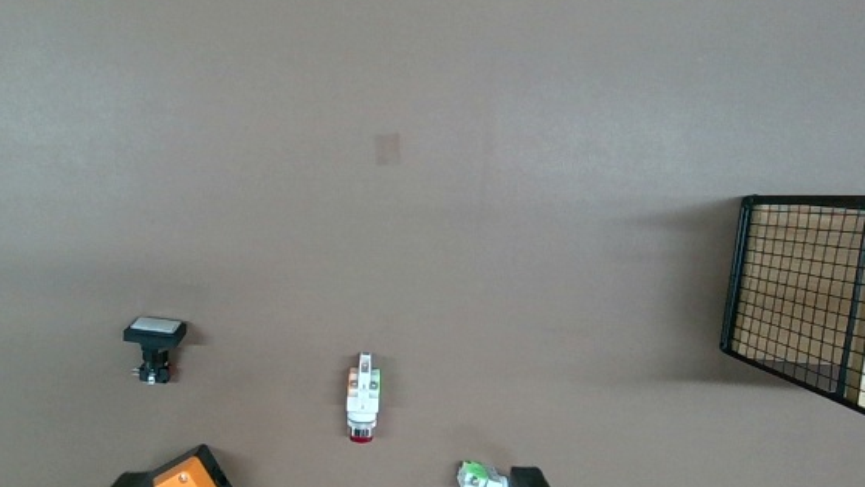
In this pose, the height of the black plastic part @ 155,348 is 3.1 cm.
